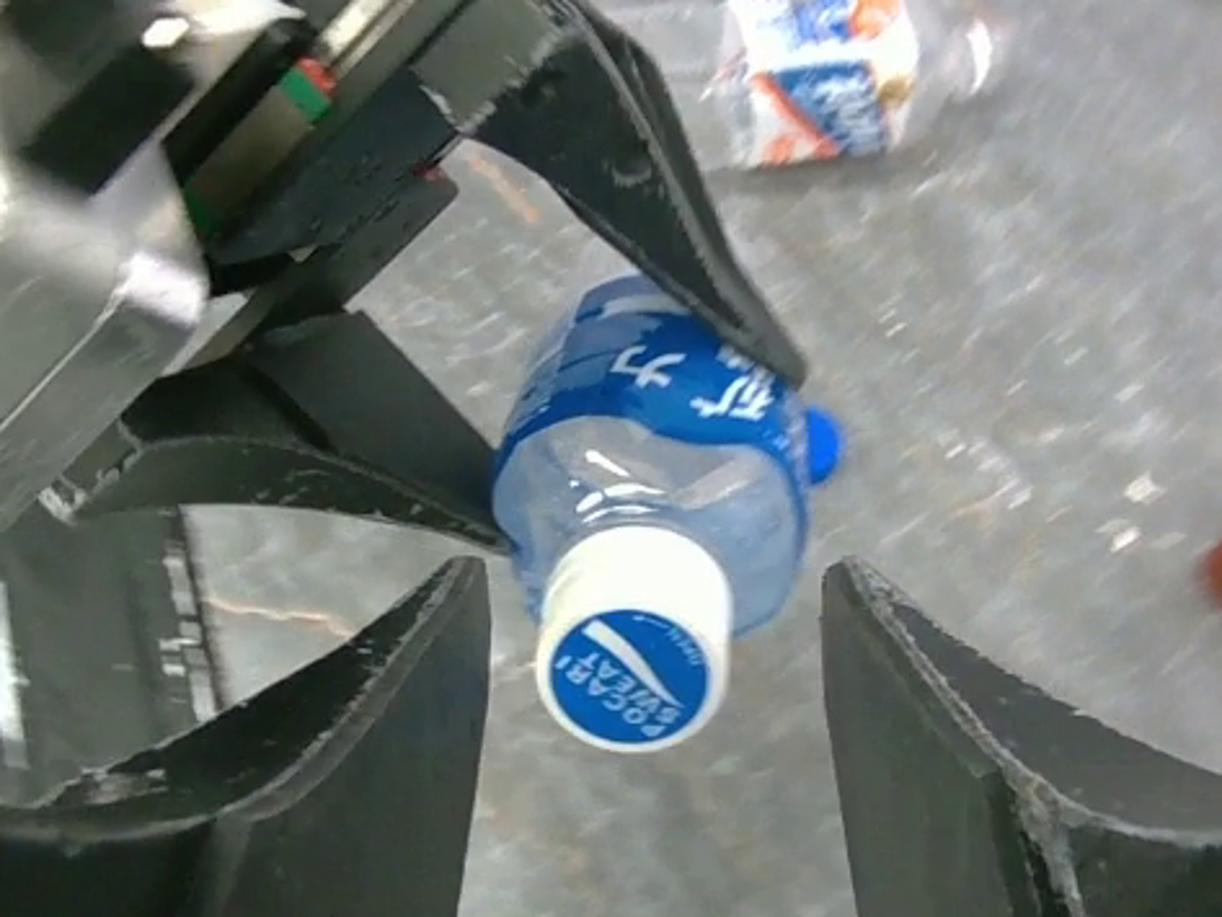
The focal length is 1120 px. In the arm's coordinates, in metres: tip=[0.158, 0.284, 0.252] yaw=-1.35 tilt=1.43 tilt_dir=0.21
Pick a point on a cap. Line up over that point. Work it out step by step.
Cap: pixel (636, 597)
Spot straight below the gripper: (645, 632)
Offset right in the image ~ -0.001 m
Offset up in the image ~ 0.005 m
Image right, in the arm's axes = (cos(yaw), sin(yaw)) = (cos(-1.35), sin(-1.35)) = (0.219, -0.976)
Image up, in the arm's axes = (-sin(yaw), cos(yaw)) = (0.976, 0.219)
Move = offset right * image right + offset up * image up = -0.001 * (0.219, -0.976) + 0.005 * (0.976, 0.219) = (0.005, 0.002) m
New position = tip + move = (0.158, 0.284) + (0.005, 0.002) = (0.163, 0.286) m
Length of the move = sqrt(0.005**2 + 0.002**2) = 0.005 m
Lined up before moving (within 0.02 m)? 0.005 < 0.02, so yes
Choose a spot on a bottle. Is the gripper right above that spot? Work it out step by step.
Bottle: pixel (820, 73)
Spot straight below the gripper: (645, 632)
Offset right in the image ~ 0.079 m
Offset up in the image ~ 0.308 m
Image right, in the arm's axes = (cos(yaw), sin(yaw)) = (cos(-1.35), sin(-1.35)) = (0.219, -0.976)
Image up, in the arm's axes = (-sin(yaw), cos(yaw)) = (0.976, 0.219)
Move = offset right * image right + offset up * image up = 0.079 * (0.219, -0.976) + 0.308 * (0.976, 0.219) = (0.318, -0.010) m
New position = tip + move = (0.158, 0.284) + (0.318, -0.010) = (0.476, 0.274) m
Length of the move = sqrt(0.318**2 + (-0.010)**2) = 0.318 m
Lined up (within 0.02 m)? 0.318 >= 0.02, so no
